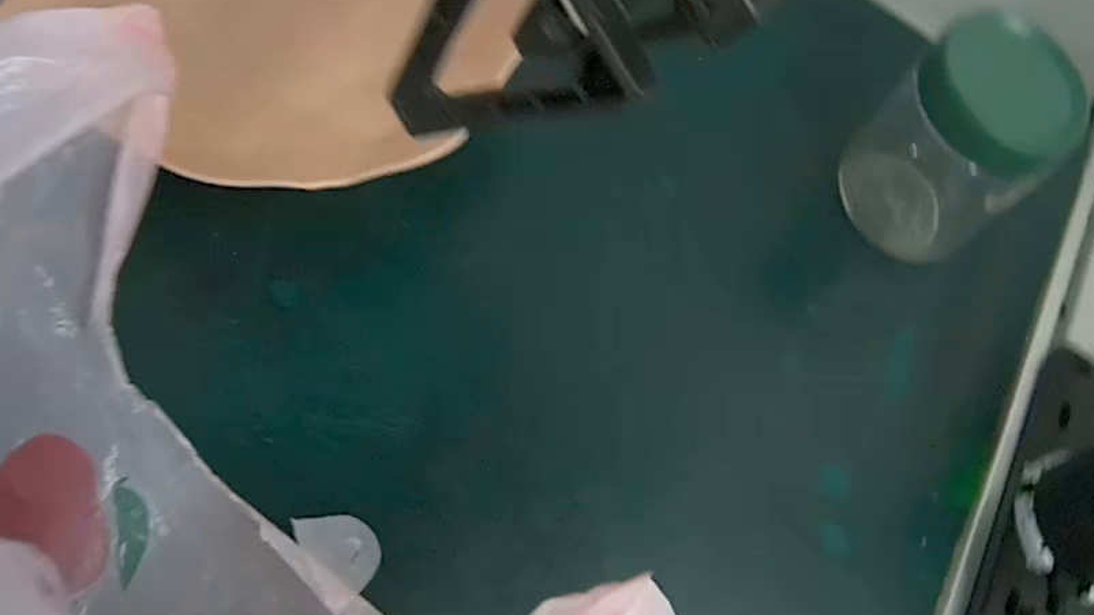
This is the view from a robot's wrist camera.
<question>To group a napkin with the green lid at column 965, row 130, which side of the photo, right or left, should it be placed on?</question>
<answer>Right.</answer>
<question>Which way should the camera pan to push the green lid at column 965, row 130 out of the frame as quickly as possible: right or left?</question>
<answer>Left.</answer>
